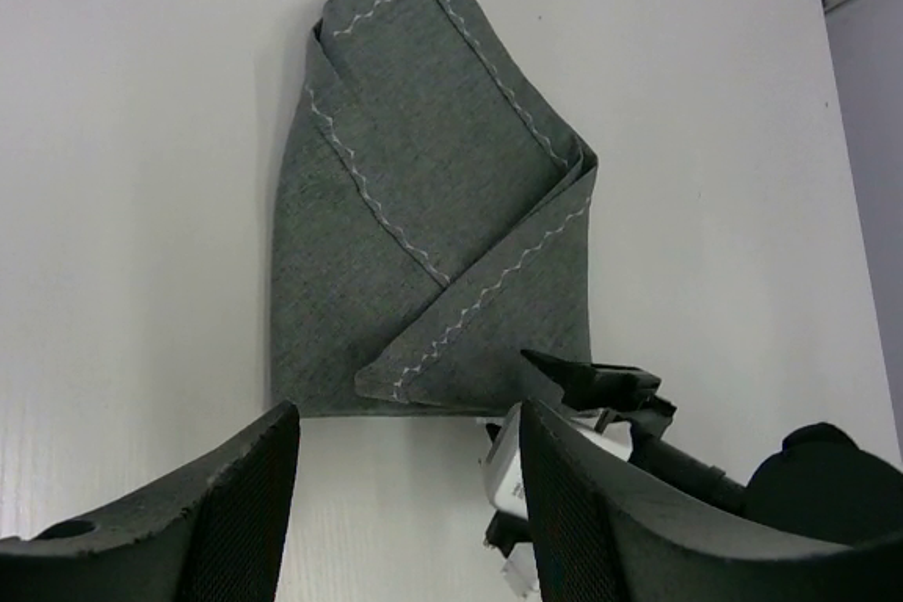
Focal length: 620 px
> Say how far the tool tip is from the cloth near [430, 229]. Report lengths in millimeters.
278
